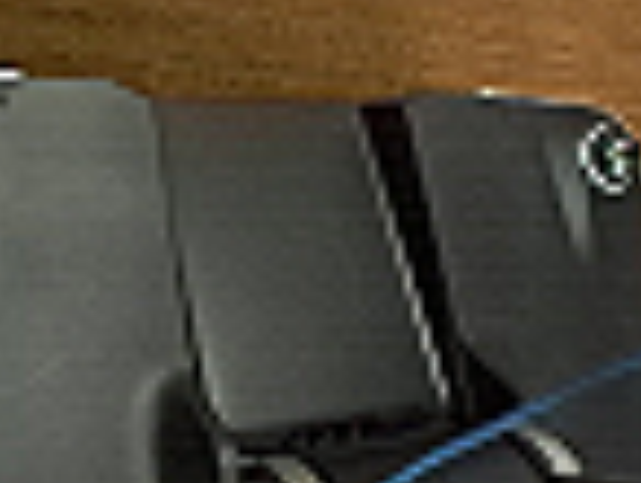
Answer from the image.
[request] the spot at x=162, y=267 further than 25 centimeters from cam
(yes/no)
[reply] Yes
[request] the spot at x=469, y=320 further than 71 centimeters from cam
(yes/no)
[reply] No
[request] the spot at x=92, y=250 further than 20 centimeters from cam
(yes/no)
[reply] Yes
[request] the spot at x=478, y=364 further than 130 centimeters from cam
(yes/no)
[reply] No
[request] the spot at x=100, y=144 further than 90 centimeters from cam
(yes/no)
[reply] No
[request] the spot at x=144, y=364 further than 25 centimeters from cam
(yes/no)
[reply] Yes
